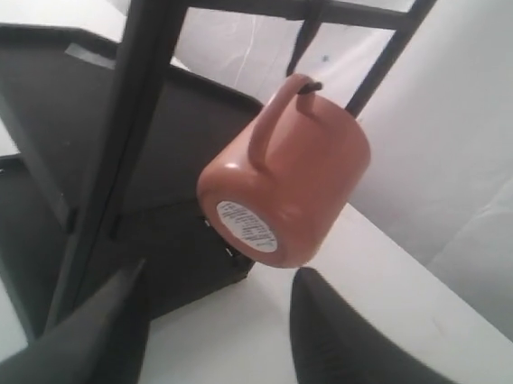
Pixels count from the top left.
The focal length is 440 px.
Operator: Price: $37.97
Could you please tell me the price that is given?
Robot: The price given is $37.97.
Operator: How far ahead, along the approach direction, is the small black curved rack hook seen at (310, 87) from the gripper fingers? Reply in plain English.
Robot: Projected onto the approach axis, the distance from the fingertips to the small black curved rack hook seen at (310, 87) comes to 16.1 cm.
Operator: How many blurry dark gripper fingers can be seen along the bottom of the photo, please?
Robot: Two gripper fingers
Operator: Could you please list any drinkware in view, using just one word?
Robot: Mug
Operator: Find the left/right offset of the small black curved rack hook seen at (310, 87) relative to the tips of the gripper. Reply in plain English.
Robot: In the left-right direction, the small black curved rack hook seen at (310, 87) is displaced from the claw by 5.4 cm right.
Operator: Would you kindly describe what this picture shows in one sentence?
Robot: An orange mug with a white label on its base hangs by its handle from a black rack against a pale background.
